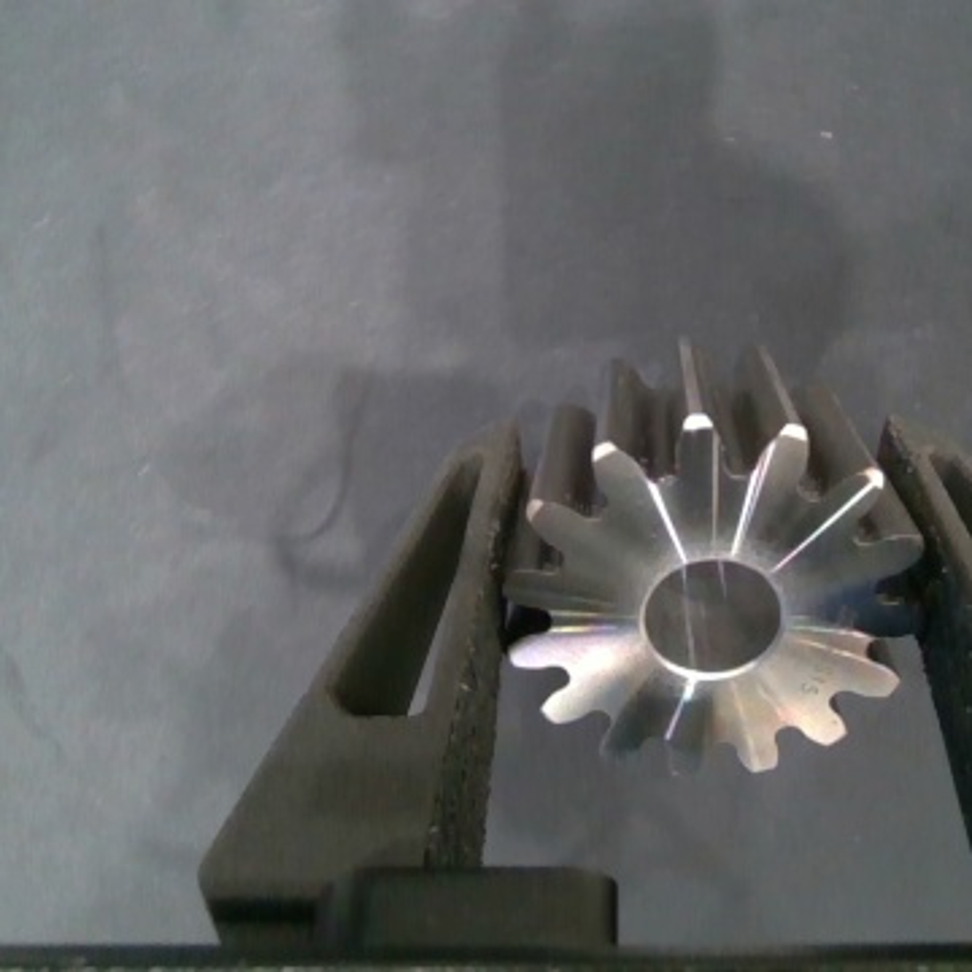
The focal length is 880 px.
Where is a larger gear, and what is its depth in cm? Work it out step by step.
Pixel: (722, 522)
Endpoints: (530, 524), (876, 587)
Apparent size = √((876 - 530)² + (587 - 524)²) = 352 px
Real size ≈ 3.9 cm
Depth = focal length · real size / apparent size = 880 · 3.9 / 352 = 9.8 cm
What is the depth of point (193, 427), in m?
0.171
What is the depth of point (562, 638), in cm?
10.1
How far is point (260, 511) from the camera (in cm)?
17.9
